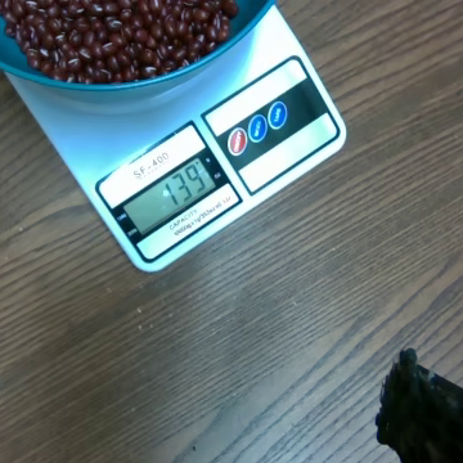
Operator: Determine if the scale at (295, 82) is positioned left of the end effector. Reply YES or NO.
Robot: NO.
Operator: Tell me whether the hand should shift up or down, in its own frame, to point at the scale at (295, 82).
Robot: Up.
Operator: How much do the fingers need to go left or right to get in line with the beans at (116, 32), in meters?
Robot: 0.037 m to the left.
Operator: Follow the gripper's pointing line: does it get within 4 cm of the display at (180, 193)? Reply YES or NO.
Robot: YES.
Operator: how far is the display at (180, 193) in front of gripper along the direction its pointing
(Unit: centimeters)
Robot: 16.2 cm.
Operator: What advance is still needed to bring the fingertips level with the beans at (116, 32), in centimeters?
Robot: 15.1 cm.
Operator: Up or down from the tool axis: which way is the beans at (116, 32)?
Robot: Up.
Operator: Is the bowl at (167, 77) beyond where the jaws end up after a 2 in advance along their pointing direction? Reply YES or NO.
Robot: YES.
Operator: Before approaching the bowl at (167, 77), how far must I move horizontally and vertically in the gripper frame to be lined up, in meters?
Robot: 0.009 m to the left, 0.055 m up.
